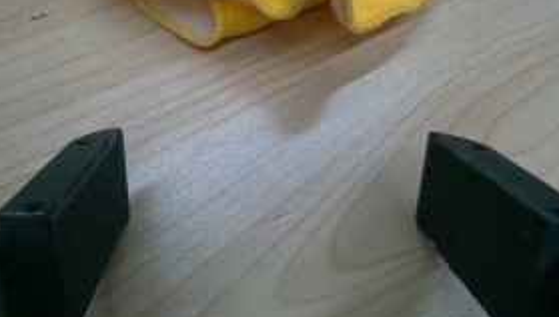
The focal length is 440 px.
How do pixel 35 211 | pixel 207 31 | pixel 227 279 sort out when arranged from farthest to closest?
pixel 207 31, pixel 227 279, pixel 35 211

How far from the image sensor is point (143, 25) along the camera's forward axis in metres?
0.128

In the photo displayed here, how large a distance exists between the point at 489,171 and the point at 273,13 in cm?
6.0

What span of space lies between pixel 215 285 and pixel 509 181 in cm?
6.1

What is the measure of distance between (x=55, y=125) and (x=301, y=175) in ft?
0.218

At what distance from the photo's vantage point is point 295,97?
0.397 feet

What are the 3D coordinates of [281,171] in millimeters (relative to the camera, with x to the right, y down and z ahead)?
(0, 3, 111)

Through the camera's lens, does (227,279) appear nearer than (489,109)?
Yes

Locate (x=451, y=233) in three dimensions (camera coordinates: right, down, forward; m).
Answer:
(0.032, 0.014, 0.085)

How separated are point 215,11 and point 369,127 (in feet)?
0.173

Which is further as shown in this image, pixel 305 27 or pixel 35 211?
pixel 305 27

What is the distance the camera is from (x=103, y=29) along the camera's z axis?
12.5 cm

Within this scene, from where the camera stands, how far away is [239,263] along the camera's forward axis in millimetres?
100

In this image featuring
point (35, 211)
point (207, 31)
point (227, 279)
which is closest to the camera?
point (35, 211)

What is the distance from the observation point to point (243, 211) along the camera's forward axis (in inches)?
4.15

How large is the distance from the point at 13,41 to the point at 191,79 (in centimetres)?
5.6

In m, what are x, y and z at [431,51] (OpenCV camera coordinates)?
(0.045, -0.032, 0.134)

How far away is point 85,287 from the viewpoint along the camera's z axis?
0.068 meters

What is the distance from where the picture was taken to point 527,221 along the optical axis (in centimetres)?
6.8

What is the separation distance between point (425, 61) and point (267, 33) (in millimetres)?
47

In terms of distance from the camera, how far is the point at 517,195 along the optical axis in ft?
0.229

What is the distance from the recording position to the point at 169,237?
0.330 feet

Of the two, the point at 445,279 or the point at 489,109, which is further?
the point at 489,109
